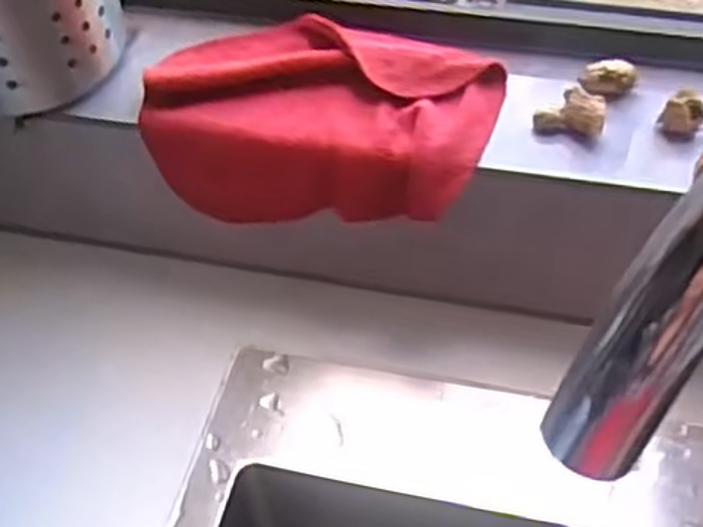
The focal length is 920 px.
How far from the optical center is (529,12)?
1.912ft

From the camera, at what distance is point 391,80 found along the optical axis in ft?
1.710

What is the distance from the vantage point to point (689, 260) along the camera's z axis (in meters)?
0.190

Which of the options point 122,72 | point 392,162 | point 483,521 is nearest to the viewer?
point 392,162

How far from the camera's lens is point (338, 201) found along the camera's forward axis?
514 mm

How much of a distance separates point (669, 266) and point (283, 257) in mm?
410

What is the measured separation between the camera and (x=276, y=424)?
1.694ft

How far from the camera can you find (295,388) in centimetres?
53.1

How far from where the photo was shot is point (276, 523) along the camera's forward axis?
2.491 feet

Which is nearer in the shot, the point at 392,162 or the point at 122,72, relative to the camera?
the point at 392,162

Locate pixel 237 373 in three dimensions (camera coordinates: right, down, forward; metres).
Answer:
(-0.067, 0.065, 0.537)

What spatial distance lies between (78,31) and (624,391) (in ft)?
1.316

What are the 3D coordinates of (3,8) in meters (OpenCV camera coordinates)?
(-0.179, -0.131, 0.478)

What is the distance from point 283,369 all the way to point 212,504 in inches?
3.66

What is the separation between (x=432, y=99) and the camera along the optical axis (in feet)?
1.695

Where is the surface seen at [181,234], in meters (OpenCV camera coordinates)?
(-0.107, -0.018, 0.583)

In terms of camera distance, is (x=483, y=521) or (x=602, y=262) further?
(x=483, y=521)

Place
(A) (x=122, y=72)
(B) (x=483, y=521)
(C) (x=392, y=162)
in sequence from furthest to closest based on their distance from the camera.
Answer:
(B) (x=483, y=521), (A) (x=122, y=72), (C) (x=392, y=162)

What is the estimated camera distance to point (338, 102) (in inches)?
20.69

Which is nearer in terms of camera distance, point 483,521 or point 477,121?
point 477,121

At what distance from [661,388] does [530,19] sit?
0.426 metres

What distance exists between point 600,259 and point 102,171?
0.300m

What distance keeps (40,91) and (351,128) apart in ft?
0.574
